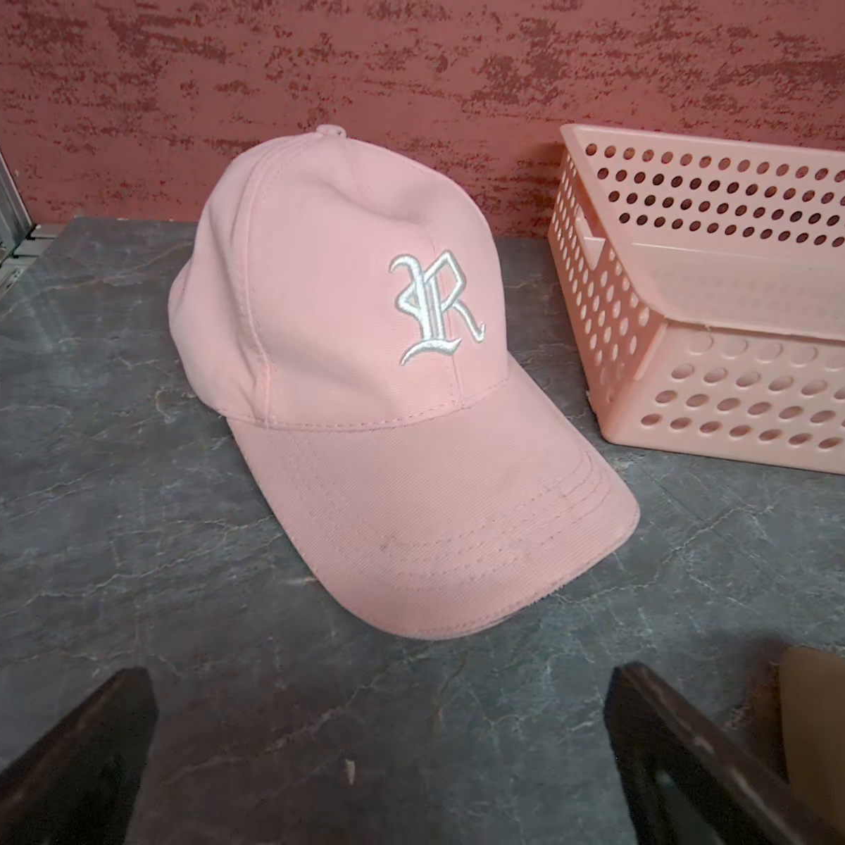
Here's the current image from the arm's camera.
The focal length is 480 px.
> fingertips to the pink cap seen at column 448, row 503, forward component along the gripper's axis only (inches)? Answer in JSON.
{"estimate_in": 3.6}
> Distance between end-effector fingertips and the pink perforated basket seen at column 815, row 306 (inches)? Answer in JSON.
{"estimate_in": 17.3}
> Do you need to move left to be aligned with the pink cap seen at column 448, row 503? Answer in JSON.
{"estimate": false}
